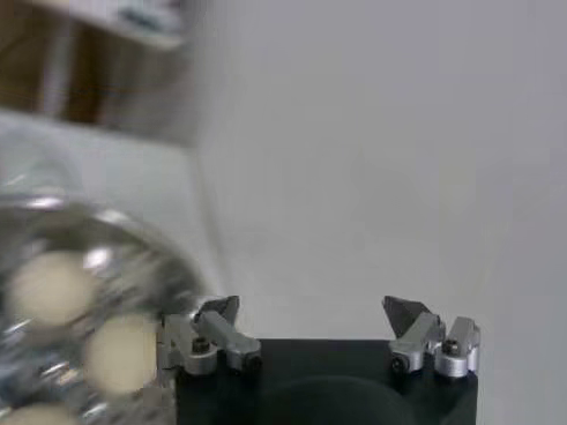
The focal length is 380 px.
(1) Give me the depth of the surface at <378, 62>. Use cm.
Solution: around 46.4 cm
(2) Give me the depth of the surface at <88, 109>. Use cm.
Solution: around 140.2 cm
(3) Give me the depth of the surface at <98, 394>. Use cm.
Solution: around 35.9 cm
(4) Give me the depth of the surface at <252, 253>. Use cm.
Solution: around 66.2 cm
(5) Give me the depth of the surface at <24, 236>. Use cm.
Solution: around 40.5 cm
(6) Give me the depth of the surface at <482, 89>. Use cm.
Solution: around 35.0 cm
